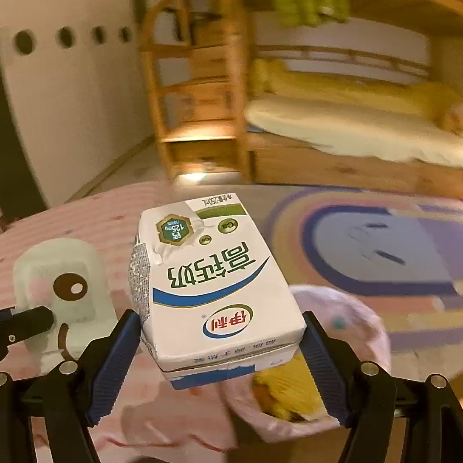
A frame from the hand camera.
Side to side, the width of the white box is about 68 millimetres.
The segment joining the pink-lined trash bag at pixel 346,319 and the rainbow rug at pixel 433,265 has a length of 692 millimetres.
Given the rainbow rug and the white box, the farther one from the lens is the rainbow rug.
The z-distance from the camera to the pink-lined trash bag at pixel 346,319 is 417 millimetres.
